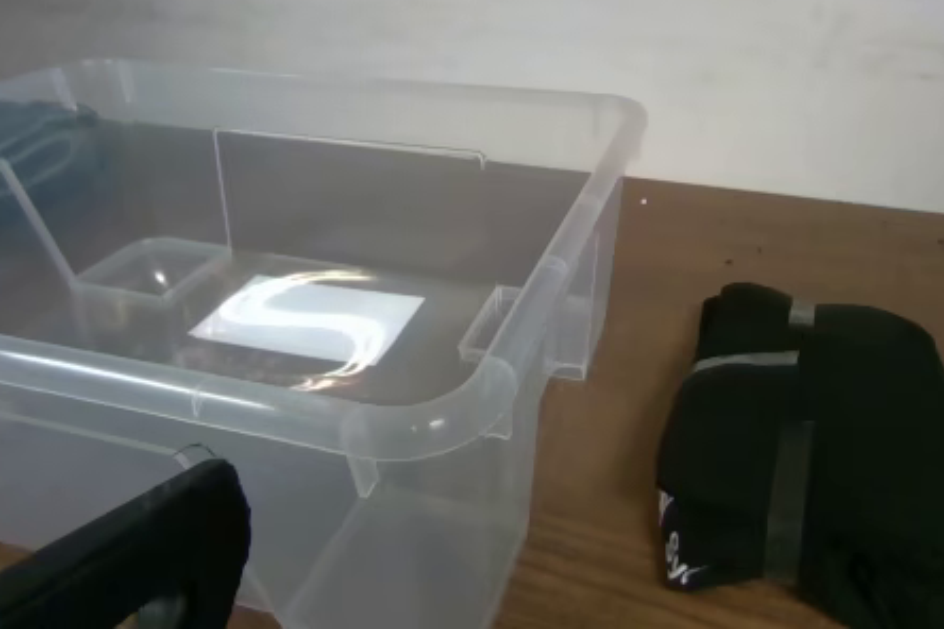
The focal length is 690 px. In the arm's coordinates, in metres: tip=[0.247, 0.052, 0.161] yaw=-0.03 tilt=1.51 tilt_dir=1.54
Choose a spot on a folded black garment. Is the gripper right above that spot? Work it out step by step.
Folded black garment: pixel (815, 438)
Spot straight below the gripper: below the picture
Error right in the picture ≈ 0.097 m
Error up in the picture ≈ 0.141 m
Picture right, in the arm's axes = (cos(yaw), sin(yaw)) = (cos(-0.03), sin(-0.03)) = (1.000, -0.030)
Picture up, in the arm's axes = (-sin(yaw), cos(yaw)) = (0.030, 1.000)
Move = error right × picture right + error up × picture up = 0.097 × (1.000, -0.030) + 0.141 × (0.030, 1.000) = (0.101, 0.138) m
Goal = tip + move = (0.247, 0.052) + (0.101, 0.138) = (0.348, 0.190) m
Length of the move = √(0.101² + 0.138²) = 0.171 m
Lined up (within 0.02 m)? 0.171 ≥ 0.02, so no
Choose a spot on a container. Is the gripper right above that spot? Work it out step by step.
Container: pixel (434, 404)
Spot straight below the gripper: below the picture
Error right in the picture ≈ -0.035 m
Error up in the picture ≈ 0.067 m
Picture right, in the arm's axes = (cos(yaw), sin(yaw)) = (cos(-0.03), sin(-0.03)) = (1.000, -0.030)
Picture up, in the arm's axes = (-sin(yaw), cos(yaw)) = (0.030, 1.000)
Move = error right × picture right + error up × picture up = -0.035 × (1.000, -0.030) + 0.067 × (0.030, 1.000) = (-0.033, 0.068) m
Goal = tip + move = (0.247, 0.052) + (-0.033, 0.068) = (0.214, 0.120) m
Length of the move = √((-0.033)² + 0.068²) = 0.076 m
Lined up (within 0.02 m)? 0.076 ≥ 0.02, so no
